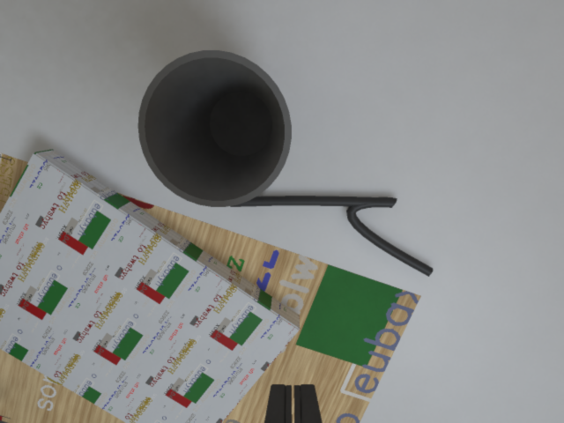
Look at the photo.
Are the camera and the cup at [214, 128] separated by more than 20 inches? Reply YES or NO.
NO

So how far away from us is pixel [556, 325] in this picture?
11.6 inches

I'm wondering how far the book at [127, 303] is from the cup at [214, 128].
5.4 inches

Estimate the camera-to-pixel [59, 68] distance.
10.2 inches

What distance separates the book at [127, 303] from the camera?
11.0 inches

